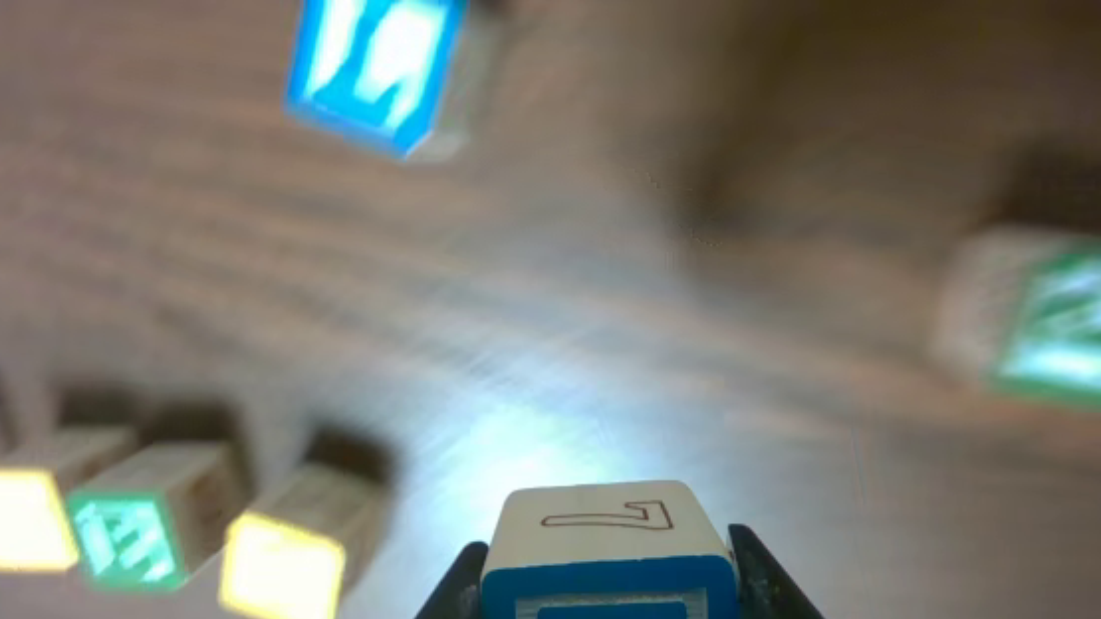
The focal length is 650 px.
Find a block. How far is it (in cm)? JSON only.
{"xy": [608, 574], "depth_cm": 7.7}
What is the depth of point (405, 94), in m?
0.13
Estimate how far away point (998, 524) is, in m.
0.17
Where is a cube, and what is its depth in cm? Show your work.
Pixel: (16, 485)
Endpoints: (48, 437), (48, 570)
Apparent span = 570 − 437 = 133 px
True span ≈ 3.8 cm
Depth = focal length × true span / apparent span = 650 × 3.8 / 133 = 18.6 cm
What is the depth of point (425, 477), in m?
0.19
